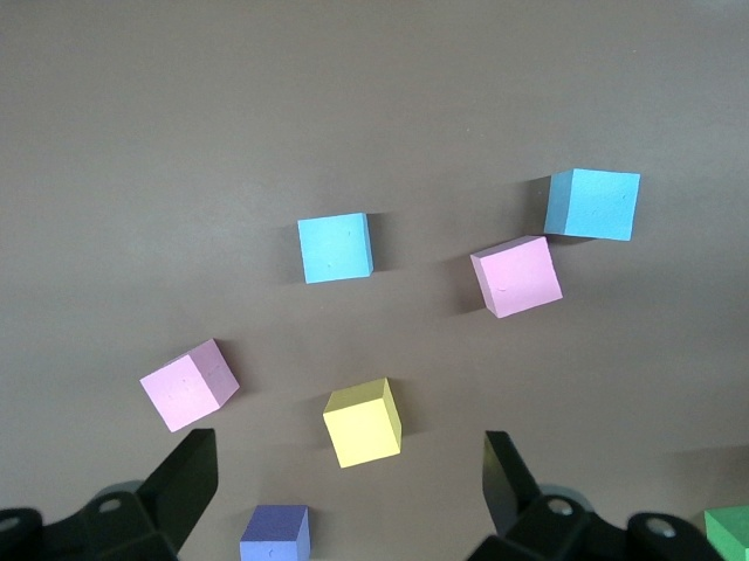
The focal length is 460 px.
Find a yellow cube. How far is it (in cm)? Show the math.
Position in the image: (362, 421)
Edge pixels: (352, 387), (373, 459)
Size in the image = √((373 - 352)² + (459 - 387)²) = 75 px
Real size ≈ 7.6 cm
Distance from the camera = focal length × real size / size in the image = 460 × 7.6 / 75 = 46.6 cm
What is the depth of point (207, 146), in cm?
47.0
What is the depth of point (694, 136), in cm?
44.7
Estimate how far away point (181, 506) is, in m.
0.12
